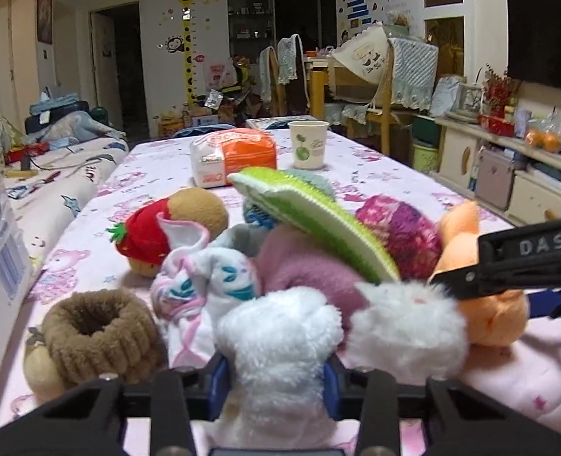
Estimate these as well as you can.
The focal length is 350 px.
Can you tell how far pixel <22, 387> is from the camera, in cm? Leave out the unit.

13.8

What depth would a depth sensor at the camera report for pixel <387, 5>, in cm? Leave out the unit.

186.5

How far away from the viewer does pixel <497, 392> sit, in cm? Leave out the unit.

13.2

At what distance from the camera does pixel <391, 148> appear, in cm? Leave out the unit.

188.8

Between pixel <262, 324> and pixel <440, 166>, how much farther out is the latter, in cm? Leave out the unit.

132.1

Judge whether pixel <137, 165> lies more than 40 cm away from the camera. Reply YES or NO.

YES

How far is pixel <440, 166> located from pixel <387, 5>, in cm? Leave out the unit.

126.2

